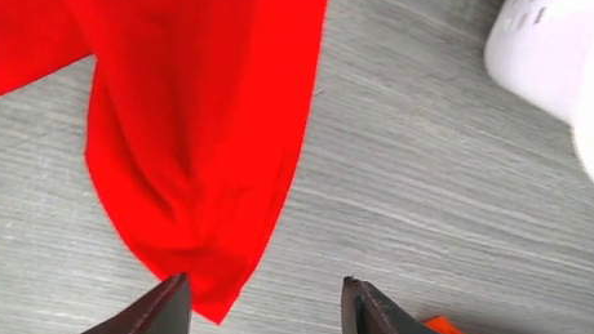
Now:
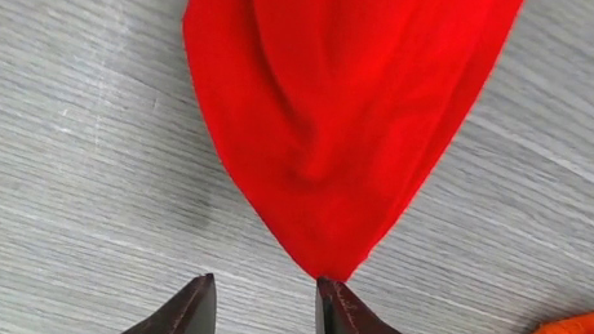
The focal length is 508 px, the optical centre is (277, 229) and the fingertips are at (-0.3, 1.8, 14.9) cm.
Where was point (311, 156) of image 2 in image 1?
[184, 232]
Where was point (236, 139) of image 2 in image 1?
[133, 227]
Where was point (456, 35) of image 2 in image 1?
[270, 138]
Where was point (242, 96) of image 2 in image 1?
[131, 197]
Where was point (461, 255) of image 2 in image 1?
[320, 288]
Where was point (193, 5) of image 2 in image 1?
[89, 143]
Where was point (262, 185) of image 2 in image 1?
[155, 255]
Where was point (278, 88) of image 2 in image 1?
[155, 188]
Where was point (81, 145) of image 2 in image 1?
[23, 246]
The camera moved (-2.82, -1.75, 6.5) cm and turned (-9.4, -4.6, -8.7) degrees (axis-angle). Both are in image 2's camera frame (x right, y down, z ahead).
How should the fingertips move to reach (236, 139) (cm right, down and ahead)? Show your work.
In image 1: (133, 227)
Lens distortion: small
Corrected for the turn = (133, 227) rotated by (9.4, 4.6, 8.7) degrees = (182, 125)
Shift in x = 182 - 236 = -54 px
Pixels from centre = 182 - 277 = -95 px
Depth = (focal length * move right - pixels from centre * move ahead) / shift = (508 * (-2.82) - (-95) * 6.5) / (-54) = (-1432.56 - (-617.5)) / (-54) = -815.06 / (-54) = 15.1 cm
Right of the camera = (x - centre x) * depth / focal length = (236 - 277) * 15.1 / 508 = -1.2 cm
Down from the camera = (y - centre y) * depth / focal length = (139 - 229) * 15.1 / 508 = -2.7 cm
Offset = (right, down, depth) - fingertips = (-1.2, -2.7, 15.1) - (-0.3, 1.8, 14.9) = (-0.9, -4.5, 0.2) cm
Between the fingers? no
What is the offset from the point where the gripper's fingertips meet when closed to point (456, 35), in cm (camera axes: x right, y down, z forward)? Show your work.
In image 1: (270, 138)
Lens distortion: small
Corrected for the turn = (270, 138) rotated by (9.4, 4.6, 8.7) degrees = (332, 52)
Shift in x = 332 - 456 = -124 px
Pixels from centre = 332 - 277 = 55 px
Depth = (focal length * move right - pixels from centre * move ahead) / shift = (508 * (-2.82) - 55 * 6.5) / (-124) = (-1432.56 - 357.5) / (-124) = -1790.06 / (-124) = 14.4 cm
Right of the camera = (x - centre x) * depth / focal length = (456 - 277) * 14.4 / 508 = 5.1 cm
Down from the camera = (y - centre y) * depth / focal length = (35 - 229) * 14.4 / 508 = -5.5 cm
Offset = (right, down, depth) - fingertips = (5.1, -5.5, 14.4) - (-0.3, 1.8, 14.9) = (5.4, -7.3, -0.5) cm
Between the fingers? no
